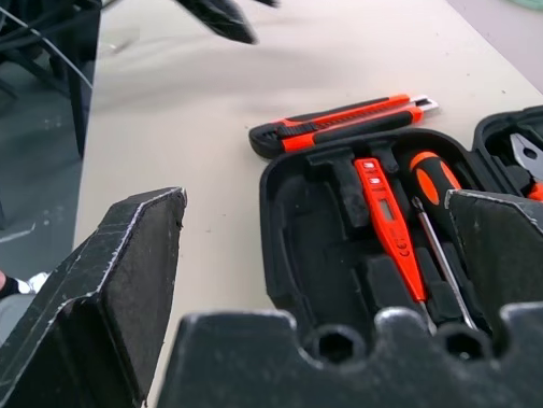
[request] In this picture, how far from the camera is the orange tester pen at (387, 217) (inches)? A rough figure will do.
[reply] It's 10in away.
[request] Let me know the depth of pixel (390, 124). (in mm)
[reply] The depth is 330mm.
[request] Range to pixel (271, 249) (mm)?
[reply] 242mm or so.
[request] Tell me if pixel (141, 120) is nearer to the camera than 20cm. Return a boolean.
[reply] False
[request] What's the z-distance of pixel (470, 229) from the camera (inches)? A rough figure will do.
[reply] That's 4in.
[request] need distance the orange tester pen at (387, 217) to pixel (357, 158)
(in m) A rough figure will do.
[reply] About 0.06m apart.
